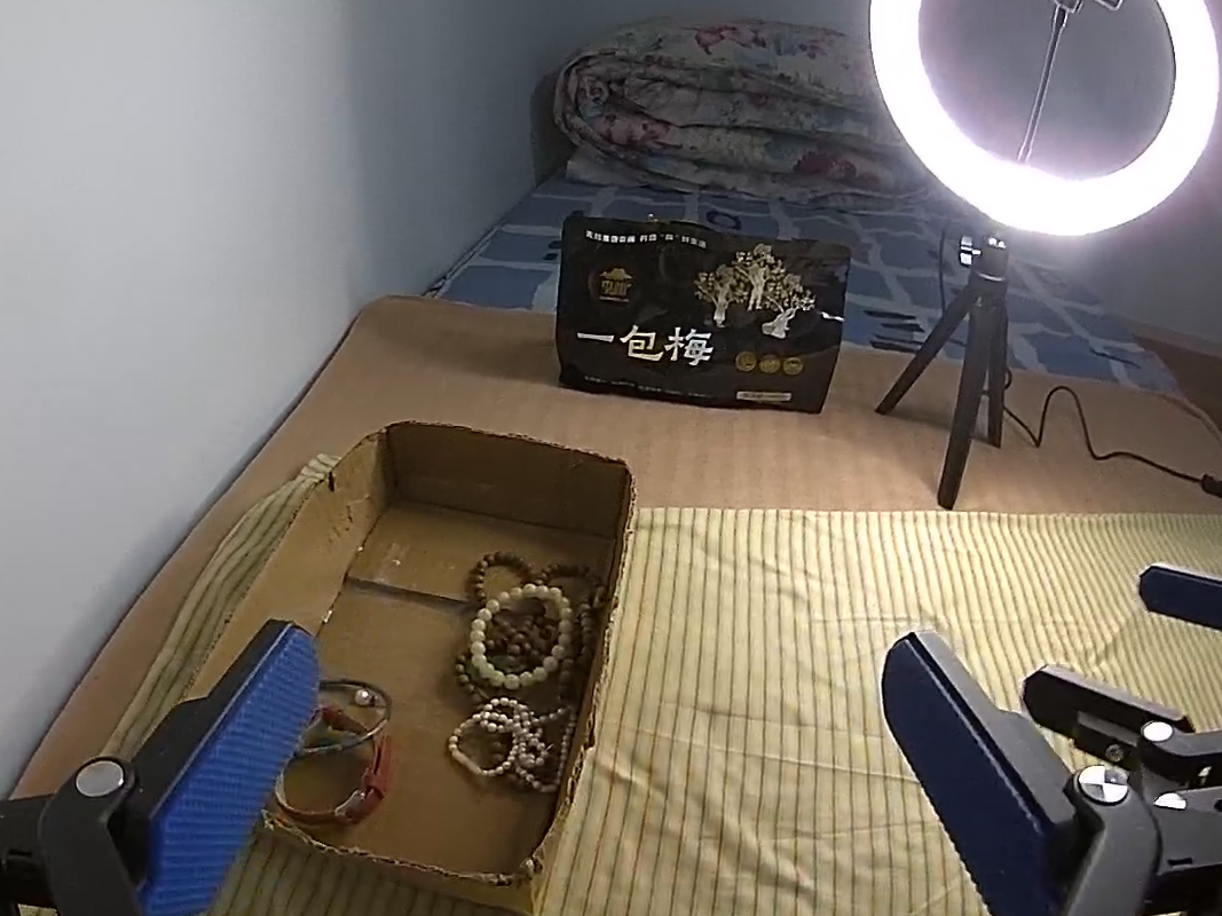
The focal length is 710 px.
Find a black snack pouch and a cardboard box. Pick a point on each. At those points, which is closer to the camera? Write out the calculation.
Black snack pouch: pixel (690, 313), depth ≈ 55.8 cm
Cardboard box: pixel (371, 567), depth ≈ 40.1 cm
Depths: 40.1 < 55.8
Closer to the camera: cardboard box
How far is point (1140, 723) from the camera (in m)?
0.121
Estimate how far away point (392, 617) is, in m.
0.377
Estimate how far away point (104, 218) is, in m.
0.331
